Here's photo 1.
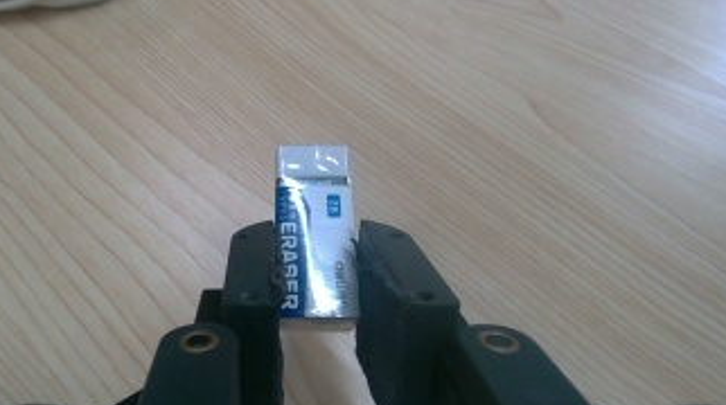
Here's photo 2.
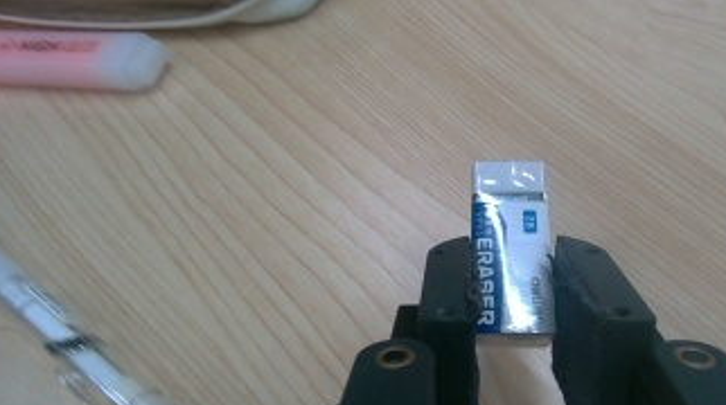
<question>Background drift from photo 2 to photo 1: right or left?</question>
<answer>left</answer>
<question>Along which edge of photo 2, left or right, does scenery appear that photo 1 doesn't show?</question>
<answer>left</answer>
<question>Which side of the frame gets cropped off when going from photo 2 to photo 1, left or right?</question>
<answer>left</answer>
